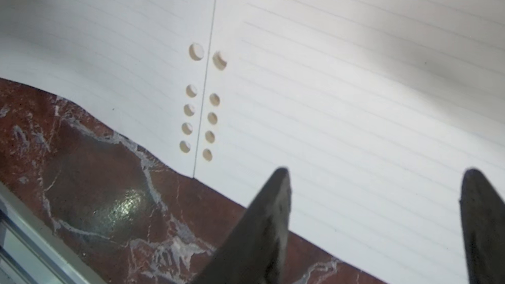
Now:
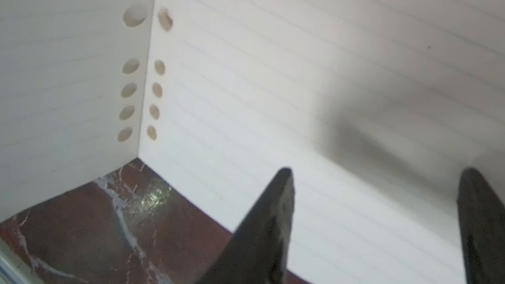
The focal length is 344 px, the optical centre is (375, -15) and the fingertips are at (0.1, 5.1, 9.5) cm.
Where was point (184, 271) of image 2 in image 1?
[203, 224]
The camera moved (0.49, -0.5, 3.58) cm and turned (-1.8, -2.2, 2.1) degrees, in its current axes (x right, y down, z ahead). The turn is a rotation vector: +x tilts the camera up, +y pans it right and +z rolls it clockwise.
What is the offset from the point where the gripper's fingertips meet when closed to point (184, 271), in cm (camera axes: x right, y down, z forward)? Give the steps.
Match in image 1: (203, 224)
Lens distortion: small
Without the rotation = (203, 224) rotated by (1.8, 2.2, -2.1) degrees = (231, 210)
Shift in y = 210 - 271 = -61 px
Pixels from centre = 210 - (-15) = 225 px
Depth = (focal length * move down - pixels from centre * move ahead) / shift = (344 * (-0.5) - 225 * 3.58) / (-61) = (-172 - 805.5) / (-61) = -977.5 / (-61) = 16.0 cm
Right of the camera: about -8.9 cm
Down from the camera: about 12.4 cm
Offset = (right, down, depth) - fingertips = (-8.9, 12.4, 16.0) - (0.1, 5.1, 9.5) = (-9.0, 7.3, 6.5) cm
Is that point where the fingertips would close? no
